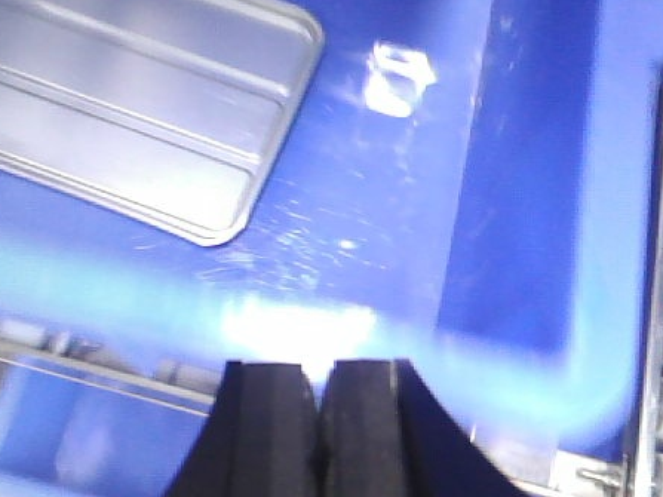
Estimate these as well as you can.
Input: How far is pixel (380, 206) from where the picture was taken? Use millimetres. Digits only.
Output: 387
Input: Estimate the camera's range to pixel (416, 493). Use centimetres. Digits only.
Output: 8.5
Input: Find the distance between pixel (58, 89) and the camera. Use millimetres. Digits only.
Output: 389
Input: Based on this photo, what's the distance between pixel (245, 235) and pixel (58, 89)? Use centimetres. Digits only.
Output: 13.1
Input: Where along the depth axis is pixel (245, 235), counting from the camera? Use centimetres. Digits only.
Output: 37.4
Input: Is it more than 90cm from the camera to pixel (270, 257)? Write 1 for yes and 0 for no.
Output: 0
